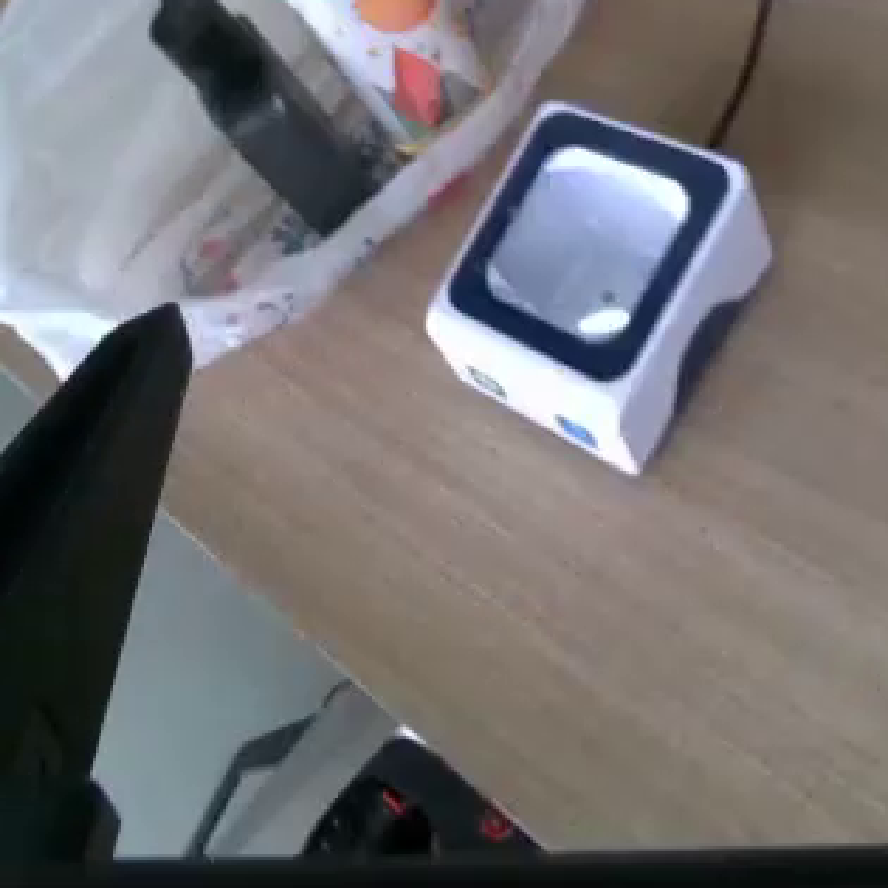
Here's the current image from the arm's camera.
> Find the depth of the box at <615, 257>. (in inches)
13.9 in
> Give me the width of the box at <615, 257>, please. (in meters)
0.109 m
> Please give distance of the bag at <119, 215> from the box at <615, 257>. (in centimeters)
27.9 cm
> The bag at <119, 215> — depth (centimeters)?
48.7 cm
